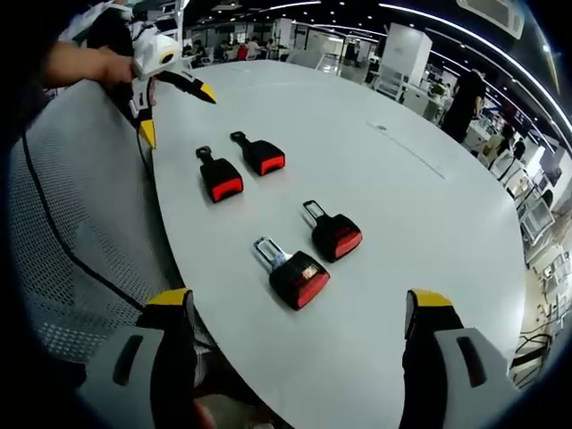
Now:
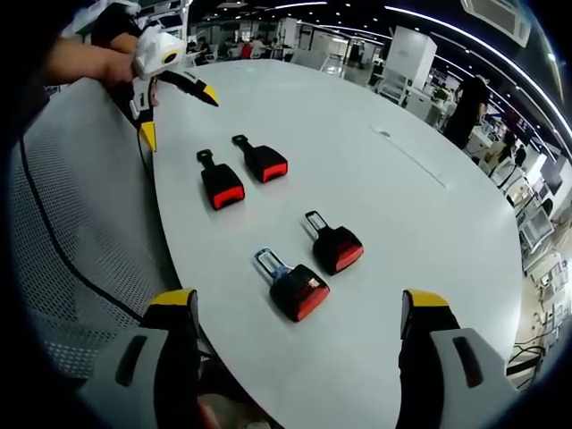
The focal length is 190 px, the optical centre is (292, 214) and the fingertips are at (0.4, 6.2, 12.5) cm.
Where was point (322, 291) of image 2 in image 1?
[321, 278]
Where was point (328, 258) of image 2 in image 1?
[327, 245]
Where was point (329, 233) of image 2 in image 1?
[327, 221]
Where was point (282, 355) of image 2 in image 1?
[283, 345]
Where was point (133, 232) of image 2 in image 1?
[134, 232]
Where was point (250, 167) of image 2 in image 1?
[248, 161]
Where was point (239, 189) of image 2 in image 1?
[237, 182]
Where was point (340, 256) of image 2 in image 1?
[338, 242]
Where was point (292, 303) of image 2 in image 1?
[292, 290]
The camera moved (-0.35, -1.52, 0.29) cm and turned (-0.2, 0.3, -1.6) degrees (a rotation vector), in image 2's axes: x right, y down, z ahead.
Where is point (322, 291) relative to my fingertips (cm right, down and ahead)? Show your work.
Same point in image 1: (321, 278)
Lens distortion: too large to triangulate
Estimated depth ≈ 19.4 cm
Right of the camera ≈ 3.3 cm
Down from the camera ≈ 8.5 cm
From the fingertips = (right, down, depth) - fingertips = (3.3, 8.5, 19.4) - (0.4, 6.2, 12.5) = (2.9, 2.3, 6.9) cm
If I closed now, would that point be between the fingertips? no
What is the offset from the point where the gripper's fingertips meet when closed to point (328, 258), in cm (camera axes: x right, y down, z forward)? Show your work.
Same point in image 1: (327, 245)
Lens distortion: small
With the camera's turn undone = (327, 245) rotated by (0.2, -0.3, 1.6) degrees = (325, 245)
Disparity in y = 245 - 258 = -13 px
Pixels from centre = 245 - 214 = 31 px
Depth = (focal length × move down - pixels from centre × move ahead) / disparity = (190 × (-1.52) - 31 × 0.29) / (-13) = (-288.8 - 8.99) / (-13) = -297.79 / (-13) = 22.9 cm
Right of the camera ≈ 4.5 cm
Down from the camera ≈ 5.6 cm
From the fingertips = (right, down, depth) - fingertips = (4.5, 5.6, 22.9) - (0.4, 6.2, 12.5) = (4.1, -0.6, 10.4) cm
If I closed now, would that point be between the fingertips? no
